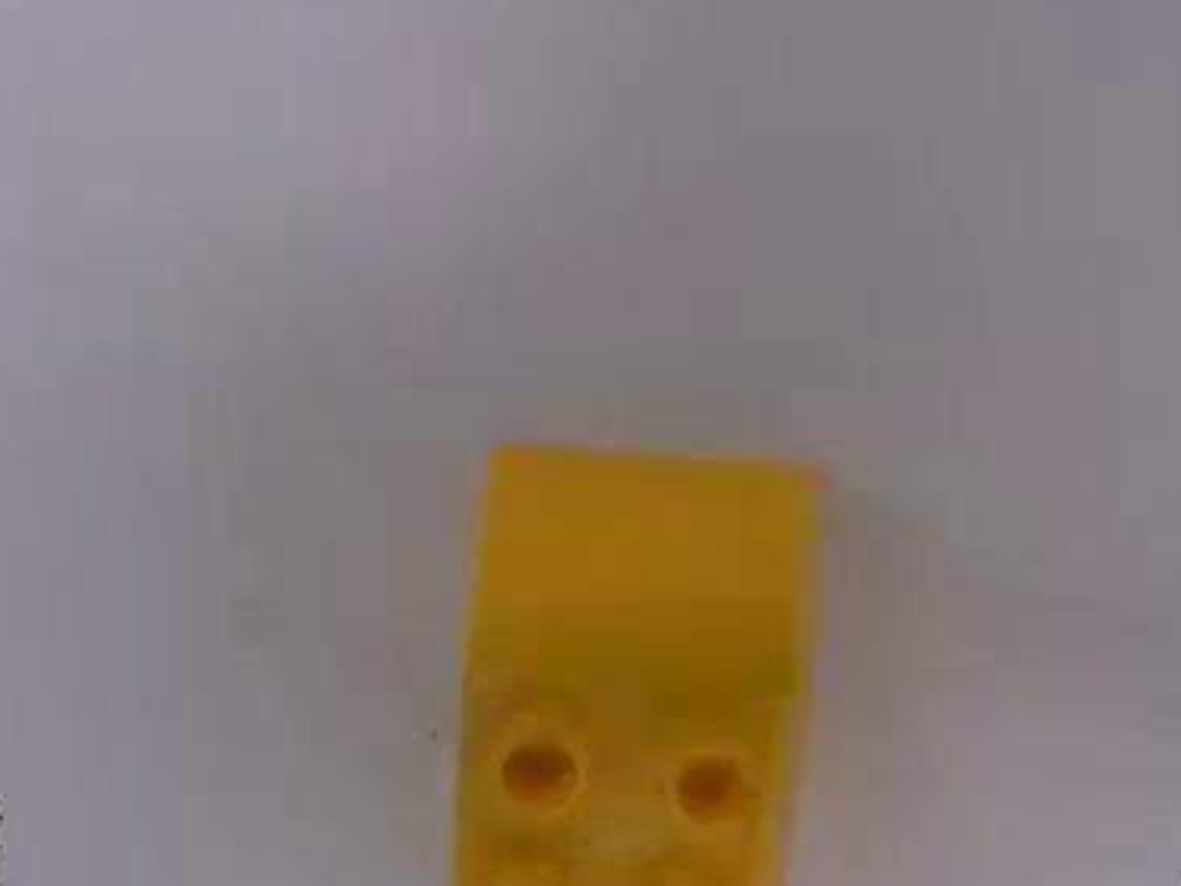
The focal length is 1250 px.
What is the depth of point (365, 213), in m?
0.117
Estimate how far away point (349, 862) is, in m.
0.140
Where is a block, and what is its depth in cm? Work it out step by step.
Position in the image: (641, 612)
Edges: (464, 713), (798, 741)
Apparent size = √((798 - 464)² + (741 - 713)²) = 335 px
Actual size ≈ 2.9 cm
Depth = focal length × actual size / apparent size = 1250 × 2.9 / 335 = 10.8 cm
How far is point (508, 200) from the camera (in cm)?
11.6
